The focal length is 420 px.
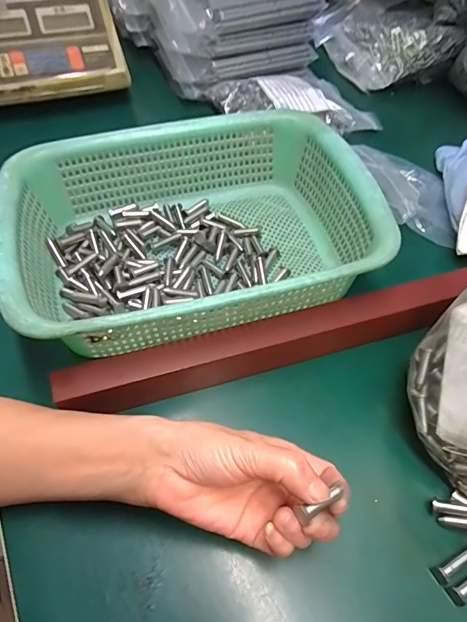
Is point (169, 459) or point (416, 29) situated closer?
point (169, 459)

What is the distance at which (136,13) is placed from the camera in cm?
61.2

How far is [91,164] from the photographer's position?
407 millimetres

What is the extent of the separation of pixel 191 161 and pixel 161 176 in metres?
0.033

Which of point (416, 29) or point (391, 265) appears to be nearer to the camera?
point (391, 265)

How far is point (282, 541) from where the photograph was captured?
205mm

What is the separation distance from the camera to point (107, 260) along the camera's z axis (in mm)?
378

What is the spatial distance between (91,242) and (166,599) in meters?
0.305

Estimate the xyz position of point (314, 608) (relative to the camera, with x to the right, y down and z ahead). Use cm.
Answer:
(5.0, 18.3, 23.2)

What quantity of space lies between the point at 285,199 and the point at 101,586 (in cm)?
38.4

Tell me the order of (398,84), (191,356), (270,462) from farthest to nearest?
(398,84) → (191,356) → (270,462)

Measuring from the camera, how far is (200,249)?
1.361 ft

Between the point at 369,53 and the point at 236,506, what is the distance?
0.639 meters

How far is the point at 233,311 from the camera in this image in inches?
12.65

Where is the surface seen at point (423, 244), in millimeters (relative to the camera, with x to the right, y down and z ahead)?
(201, -68, 444)

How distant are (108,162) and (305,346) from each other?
251mm

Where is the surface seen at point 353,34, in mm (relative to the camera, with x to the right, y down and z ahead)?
(172, -386, 638)

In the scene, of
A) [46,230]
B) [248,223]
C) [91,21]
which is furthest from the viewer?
[91,21]

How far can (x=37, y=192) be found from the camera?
15.40 inches

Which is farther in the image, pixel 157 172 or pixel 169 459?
pixel 157 172

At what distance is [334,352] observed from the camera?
0.353 metres

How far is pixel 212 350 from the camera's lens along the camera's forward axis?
0.307 m

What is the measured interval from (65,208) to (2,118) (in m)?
0.221
